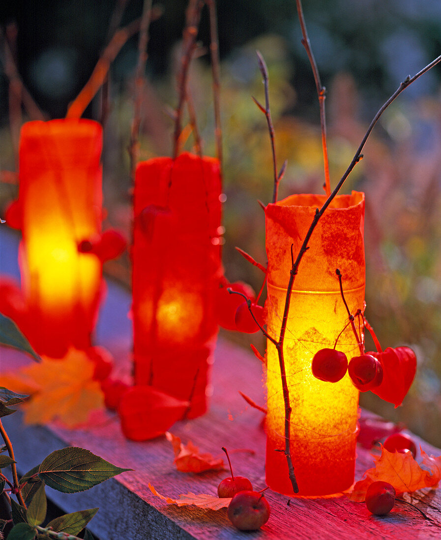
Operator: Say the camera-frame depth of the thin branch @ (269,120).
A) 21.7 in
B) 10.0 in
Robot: A
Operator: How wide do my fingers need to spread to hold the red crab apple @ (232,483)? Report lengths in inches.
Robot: 0.7 in.
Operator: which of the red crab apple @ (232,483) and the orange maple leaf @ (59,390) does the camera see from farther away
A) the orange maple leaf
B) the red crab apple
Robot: A
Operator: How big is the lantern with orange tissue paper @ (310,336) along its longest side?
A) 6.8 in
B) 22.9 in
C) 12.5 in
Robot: A
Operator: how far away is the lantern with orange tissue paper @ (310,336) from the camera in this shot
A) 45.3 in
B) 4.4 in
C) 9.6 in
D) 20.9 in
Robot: D
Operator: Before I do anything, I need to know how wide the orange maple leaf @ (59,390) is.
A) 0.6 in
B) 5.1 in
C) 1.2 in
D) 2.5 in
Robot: D
